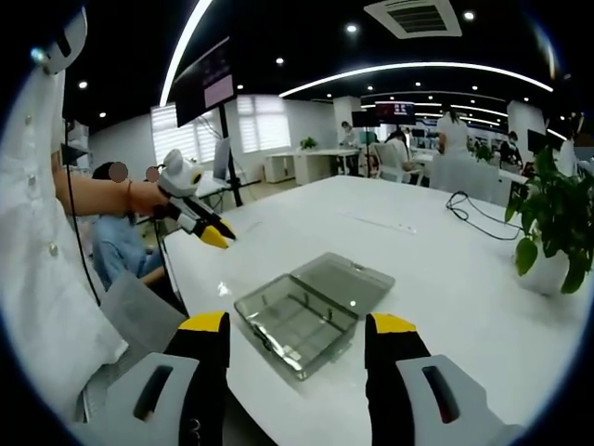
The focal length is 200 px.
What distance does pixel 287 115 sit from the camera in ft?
17.70

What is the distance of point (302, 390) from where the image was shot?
185 millimetres

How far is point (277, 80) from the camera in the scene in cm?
433.1

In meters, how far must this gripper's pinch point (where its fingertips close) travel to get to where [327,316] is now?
0.19

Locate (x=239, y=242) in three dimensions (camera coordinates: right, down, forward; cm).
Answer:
(-17.5, 4.6, 58.0)

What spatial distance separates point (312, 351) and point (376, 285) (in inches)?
6.22

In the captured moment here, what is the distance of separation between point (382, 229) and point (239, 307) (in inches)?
17.89

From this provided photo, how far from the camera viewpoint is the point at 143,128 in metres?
3.27

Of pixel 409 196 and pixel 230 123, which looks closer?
pixel 409 196

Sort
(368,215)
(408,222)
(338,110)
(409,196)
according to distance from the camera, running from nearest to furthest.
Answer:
(408,222) < (368,215) < (409,196) < (338,110)

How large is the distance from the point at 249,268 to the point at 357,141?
4079 mm

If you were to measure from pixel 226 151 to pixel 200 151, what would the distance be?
4.31 metres

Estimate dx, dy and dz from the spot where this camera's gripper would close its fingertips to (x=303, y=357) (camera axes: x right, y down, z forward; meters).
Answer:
(0.005, 0.119, 0.107)

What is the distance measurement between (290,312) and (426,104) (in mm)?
7146

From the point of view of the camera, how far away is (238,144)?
482.6cm

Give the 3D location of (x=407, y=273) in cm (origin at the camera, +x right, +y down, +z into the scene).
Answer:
(23.2, 9.6, 36.0)

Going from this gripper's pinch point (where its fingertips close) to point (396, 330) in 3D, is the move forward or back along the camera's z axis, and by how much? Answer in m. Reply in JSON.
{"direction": "back", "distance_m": 0.050}

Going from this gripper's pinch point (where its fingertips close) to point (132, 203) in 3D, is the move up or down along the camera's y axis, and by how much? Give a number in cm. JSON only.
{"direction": "up", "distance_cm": 10.6}

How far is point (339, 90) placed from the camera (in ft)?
16.44

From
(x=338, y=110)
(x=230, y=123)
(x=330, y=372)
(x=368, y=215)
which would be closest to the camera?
(x=330, y=372)

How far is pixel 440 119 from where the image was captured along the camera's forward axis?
5.085 feet

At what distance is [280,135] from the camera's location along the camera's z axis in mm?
5452

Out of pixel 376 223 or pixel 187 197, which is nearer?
pixel 187 197

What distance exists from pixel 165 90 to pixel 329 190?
12.645ft

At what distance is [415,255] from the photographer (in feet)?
1.34

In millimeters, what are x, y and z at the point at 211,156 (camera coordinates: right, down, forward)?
(-2228, -1839, 4507)
